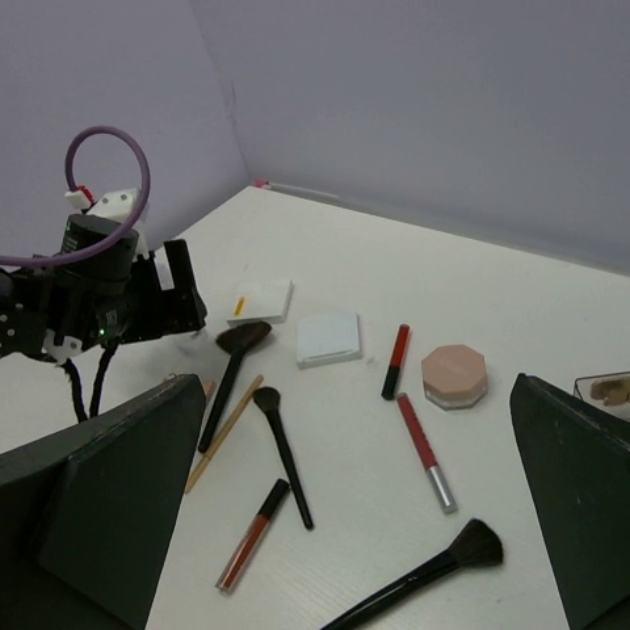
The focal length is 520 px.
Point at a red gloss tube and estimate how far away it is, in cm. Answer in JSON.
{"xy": [277, 492], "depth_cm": 46.8}
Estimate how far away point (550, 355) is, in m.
0.541
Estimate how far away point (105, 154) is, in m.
0.780
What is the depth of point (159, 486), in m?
0.118
